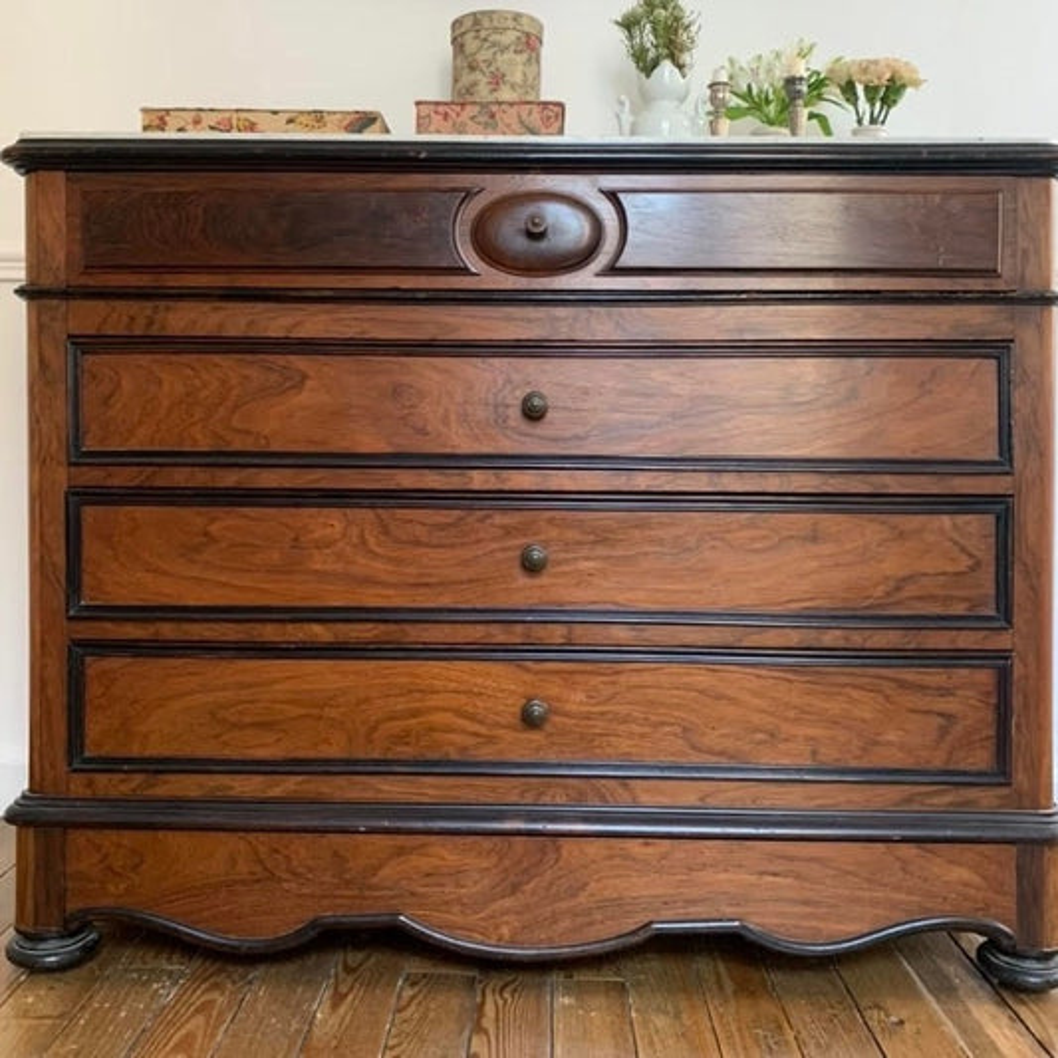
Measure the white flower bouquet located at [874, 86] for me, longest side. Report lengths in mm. 123
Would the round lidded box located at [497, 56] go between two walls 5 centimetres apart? No
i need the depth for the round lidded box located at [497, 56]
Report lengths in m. 2.054
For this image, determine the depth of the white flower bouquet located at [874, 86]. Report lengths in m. 2.000
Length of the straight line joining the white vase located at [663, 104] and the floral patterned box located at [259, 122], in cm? 54.7
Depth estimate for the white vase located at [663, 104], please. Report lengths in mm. 2045
